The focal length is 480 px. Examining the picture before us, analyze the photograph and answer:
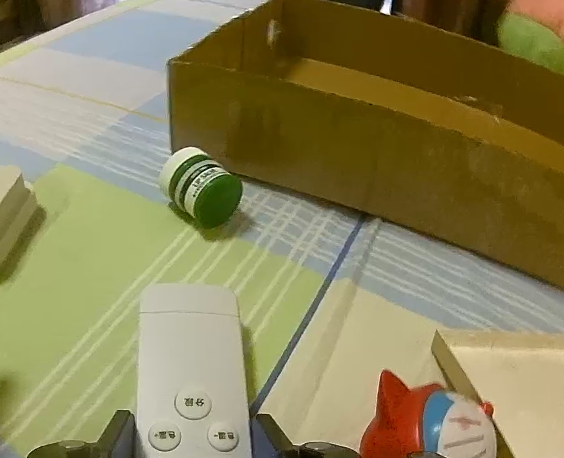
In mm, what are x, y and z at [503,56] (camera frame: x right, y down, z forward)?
(192, -151, 368)

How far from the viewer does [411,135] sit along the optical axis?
0.737 feet

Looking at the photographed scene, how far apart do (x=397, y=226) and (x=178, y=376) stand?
16.0 cm

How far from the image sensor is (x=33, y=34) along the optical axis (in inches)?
73.46

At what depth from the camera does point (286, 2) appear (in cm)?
40.1

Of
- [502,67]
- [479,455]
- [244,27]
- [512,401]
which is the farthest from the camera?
[502,67]

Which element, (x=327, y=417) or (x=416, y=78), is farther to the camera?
(x=416, y=78)

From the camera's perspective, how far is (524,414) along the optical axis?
15.6 centimetres

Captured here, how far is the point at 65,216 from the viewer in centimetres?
23.5

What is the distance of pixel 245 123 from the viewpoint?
0.826 feet

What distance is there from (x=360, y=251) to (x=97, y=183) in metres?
0.15

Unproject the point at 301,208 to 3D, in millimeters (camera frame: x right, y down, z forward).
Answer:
(10, -11, 263)

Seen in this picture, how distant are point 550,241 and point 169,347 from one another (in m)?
0.20

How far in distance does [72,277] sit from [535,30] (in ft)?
1.60

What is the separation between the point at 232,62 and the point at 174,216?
0.446ft

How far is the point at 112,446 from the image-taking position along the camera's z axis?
97 millimetres

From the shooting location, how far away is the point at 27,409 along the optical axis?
0.15m

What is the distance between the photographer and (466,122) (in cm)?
37.6

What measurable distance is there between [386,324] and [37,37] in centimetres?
44.8

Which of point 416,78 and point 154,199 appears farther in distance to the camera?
point 416,78

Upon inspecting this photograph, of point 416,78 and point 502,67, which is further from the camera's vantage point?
point 416,78

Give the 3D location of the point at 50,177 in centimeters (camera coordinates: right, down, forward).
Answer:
(-13.2, -3.3, 25.9)

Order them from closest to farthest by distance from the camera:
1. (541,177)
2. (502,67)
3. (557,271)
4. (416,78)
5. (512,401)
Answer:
(512,401) < (541,177) < (557,271) < (502,67) < (416,78)
